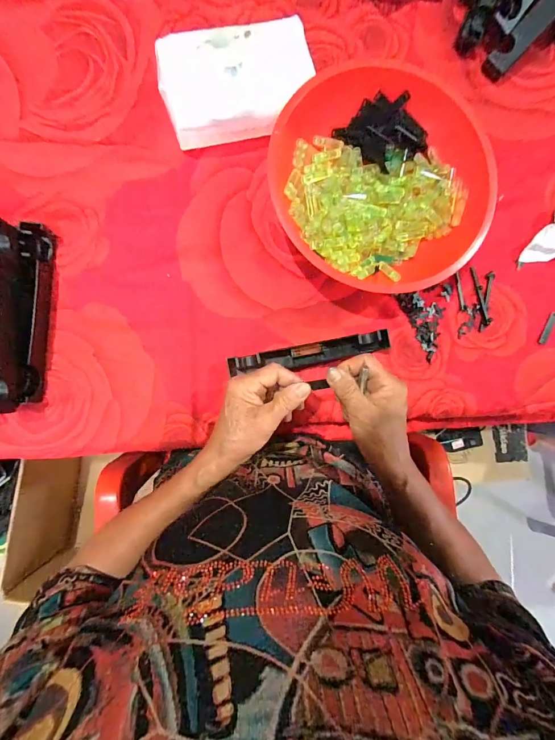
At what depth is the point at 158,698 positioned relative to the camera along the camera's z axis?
15.5cm

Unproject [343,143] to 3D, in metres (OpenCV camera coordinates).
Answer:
(0.081, -0.278, 0.408)

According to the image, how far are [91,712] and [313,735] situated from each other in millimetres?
107

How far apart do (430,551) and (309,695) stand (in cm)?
19.9

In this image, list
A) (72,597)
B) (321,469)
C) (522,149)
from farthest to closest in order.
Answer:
1. (522,149)
2. (321,469)
3. (72,597)

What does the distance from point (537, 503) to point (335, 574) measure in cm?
110.6

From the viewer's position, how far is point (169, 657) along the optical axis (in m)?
0.172

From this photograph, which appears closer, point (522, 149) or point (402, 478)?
point (402, 478)

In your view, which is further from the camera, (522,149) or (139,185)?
(522,149)

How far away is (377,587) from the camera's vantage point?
219 mm

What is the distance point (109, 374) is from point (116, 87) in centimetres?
35.2

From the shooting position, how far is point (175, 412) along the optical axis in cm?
39.0

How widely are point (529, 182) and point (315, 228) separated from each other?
33.3 cm

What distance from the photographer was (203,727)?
0.146m

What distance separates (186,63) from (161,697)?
1.686 feet

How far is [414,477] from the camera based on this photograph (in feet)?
1.065

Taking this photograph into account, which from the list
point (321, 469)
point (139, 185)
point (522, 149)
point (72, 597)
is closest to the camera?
point (72, 597)

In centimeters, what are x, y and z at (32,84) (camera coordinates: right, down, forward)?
(-29.3, -34.2, 39.7)

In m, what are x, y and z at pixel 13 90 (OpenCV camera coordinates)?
(-0.315, -0.334, 0.397)

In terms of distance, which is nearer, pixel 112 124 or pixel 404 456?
pixel 404 456

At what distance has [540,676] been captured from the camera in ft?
0.636

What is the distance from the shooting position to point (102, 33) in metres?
0.406

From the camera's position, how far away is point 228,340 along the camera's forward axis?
39.5 centimetres
